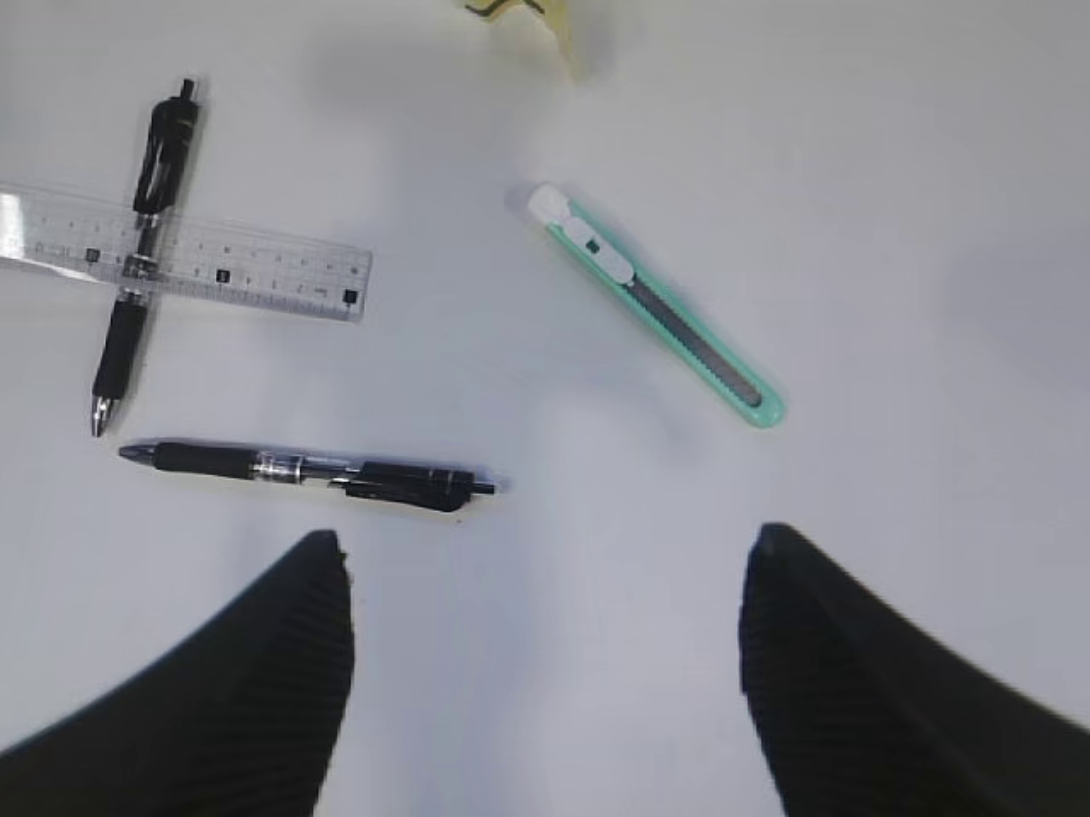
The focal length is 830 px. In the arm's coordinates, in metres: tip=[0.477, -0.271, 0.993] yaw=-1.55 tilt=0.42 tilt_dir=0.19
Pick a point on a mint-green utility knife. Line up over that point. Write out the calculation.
Mint-green utility knife: at (566, 220)
Where the gripper would land: (571, 435)
Gap right in the image ≈ -0.001 m
Gap up in the image ≈ 0.084 m
Image right, in the arm's axes = (cos(yaw), sin(yaw)) = (cos(-1.55), sin(-1.55)) = (0.021, -1.000)
Image up, in the arm's axes = (-sin(yaw), cos(yaw)) = (1.000, 0.021)
Move = gap right · image right + gap up · image up = -0.001 · (0.021, -1.000) + 0.084 · (1.000, 0.021) = (0.084, 0.003) m
Goal = tip + move = (0.477, -0.271) + (0.084, 0.003) = (0.561, -0.268) m
Length of the move = √(0.084² + 0.003²) = 0.084 m
Already lined up (within 0.02 m)? 0.084 ≥ 0.02, so no
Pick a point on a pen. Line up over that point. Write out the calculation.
Pen: at (436, 489)
Where the gripper would land: (571, 435)
Gap right in the image ≈ -0.051 m
Gap up in the image ≈ -0.019 m
Image right, in the arm's axes = (cos(yaw), sin(yaw)) = (cos(-1.55), sin(-1.55)) = (0.021, -1.000)
Image up, in the arm's axes = (-sin(yaw), cos(yaw)) = (1.000, 0.021)
Move = gap right · image right + gap up · image up = -0.051 · (0.021, -1.000) + (-0.019) · (1.000, 0.021) = (-0.020, 0.051) m
Goal = tip + move = (0.477, -0.271) + (-0.020, 0.051) = (0.457, -0.220) m
Length of the move = √((-0.020)² + 0.051²) = 0.055 m
Already lined up (within 0.02 m)? 0.055 ≥ 0.02, so no
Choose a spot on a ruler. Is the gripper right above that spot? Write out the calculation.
Ruler: at (55, 234)
Where the gripper would land: (571, 435)
Gap right in the image ≈ -0.210 m
Gap up in the image ≈ 0.083 m
Image right, in the arm's axes = (cos(yaw), sin(yaw)) = (cos(-1.55), sin(-1.55)) = (0.021, -1.000)
Image up, in the arm's axes = (-sin(yaw), cos(yaw)) = (1.000, 0.021)
Move = gap right · image right + gap up · image up = -0.210 · (0.021, -1.000) + 0.083 · (1.000, 0.021) = (0.079, 0.212) m
Goal = tip + move = (0.477, -0.271) + (0.079, 0.212) = (0.556, -0.059) m
Length of the move = √(0.079² + 0.212²) = 0.226 m
Lined up (within 0.02 m)? 0.226 ≥ 0.02, so no
